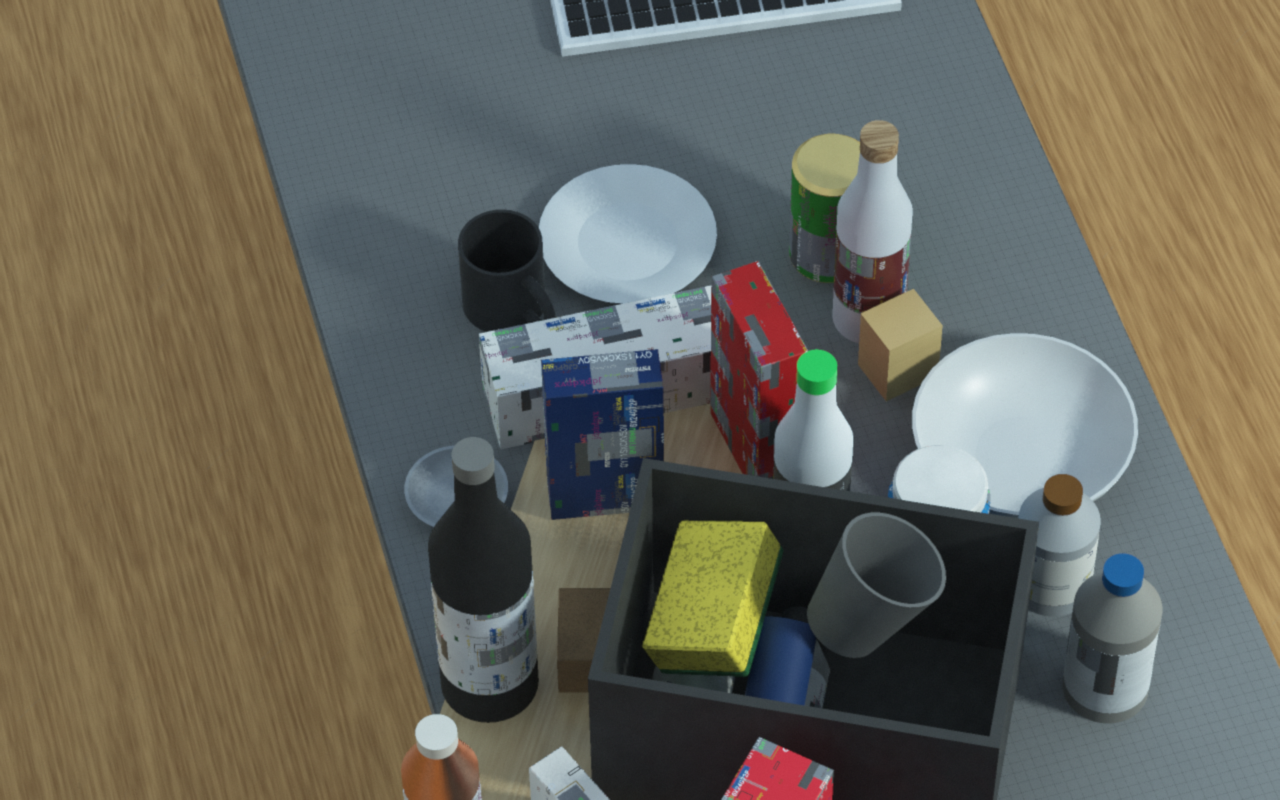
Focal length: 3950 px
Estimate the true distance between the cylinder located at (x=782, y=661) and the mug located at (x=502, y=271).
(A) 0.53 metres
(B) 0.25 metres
A
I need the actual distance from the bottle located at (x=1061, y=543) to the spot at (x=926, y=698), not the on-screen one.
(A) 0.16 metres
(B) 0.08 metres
A
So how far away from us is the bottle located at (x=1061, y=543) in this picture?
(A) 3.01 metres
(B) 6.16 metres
A
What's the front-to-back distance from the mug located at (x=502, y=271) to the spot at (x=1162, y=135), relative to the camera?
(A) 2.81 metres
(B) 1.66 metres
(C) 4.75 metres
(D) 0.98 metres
D
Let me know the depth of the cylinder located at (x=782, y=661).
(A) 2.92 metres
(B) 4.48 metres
A
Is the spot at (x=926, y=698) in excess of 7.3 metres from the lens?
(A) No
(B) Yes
A
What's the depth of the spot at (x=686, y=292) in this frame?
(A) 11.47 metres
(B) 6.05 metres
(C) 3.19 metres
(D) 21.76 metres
C
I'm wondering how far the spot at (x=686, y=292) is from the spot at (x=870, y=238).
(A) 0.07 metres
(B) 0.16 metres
B
